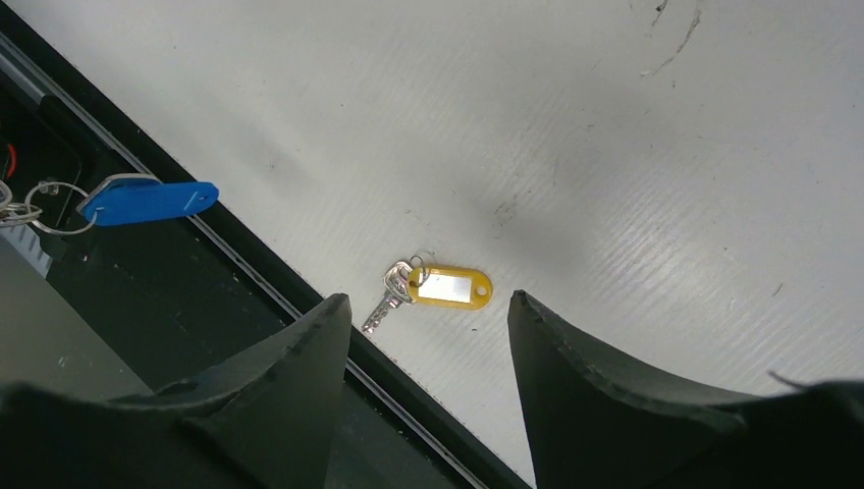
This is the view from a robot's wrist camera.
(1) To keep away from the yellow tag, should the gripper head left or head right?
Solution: left
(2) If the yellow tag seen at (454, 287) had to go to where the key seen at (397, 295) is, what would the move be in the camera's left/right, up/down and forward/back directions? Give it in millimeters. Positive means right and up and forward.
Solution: [-33, -6, 12]
